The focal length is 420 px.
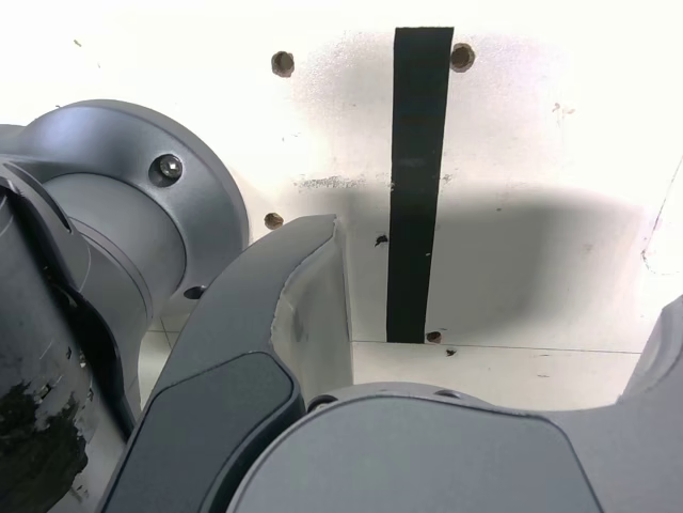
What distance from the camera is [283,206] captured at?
0.613ft

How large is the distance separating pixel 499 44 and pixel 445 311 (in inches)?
4.82

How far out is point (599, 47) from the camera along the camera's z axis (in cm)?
14.2

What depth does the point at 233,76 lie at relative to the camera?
158mm

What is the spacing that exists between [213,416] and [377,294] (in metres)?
0.149

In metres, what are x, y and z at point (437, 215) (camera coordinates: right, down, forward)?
(0.043, -0.018, 0.183)

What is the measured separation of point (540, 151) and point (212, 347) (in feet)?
0.480

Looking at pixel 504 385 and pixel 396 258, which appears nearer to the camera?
pixel 396 258

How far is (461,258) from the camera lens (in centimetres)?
19.4

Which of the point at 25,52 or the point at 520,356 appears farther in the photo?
the point at 520,356

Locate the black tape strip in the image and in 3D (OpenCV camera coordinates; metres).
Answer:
[419, 182], at (0.034, -0.031, 0.175)

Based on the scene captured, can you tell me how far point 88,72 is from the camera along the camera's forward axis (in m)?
0.162

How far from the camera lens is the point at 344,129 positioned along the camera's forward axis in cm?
16.5

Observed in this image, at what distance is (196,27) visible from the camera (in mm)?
149

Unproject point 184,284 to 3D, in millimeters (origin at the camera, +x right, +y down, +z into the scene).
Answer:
(-73, 13, 197)

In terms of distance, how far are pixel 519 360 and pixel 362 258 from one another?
0.354 ft

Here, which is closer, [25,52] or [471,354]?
[25,52]

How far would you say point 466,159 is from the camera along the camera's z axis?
0.168m
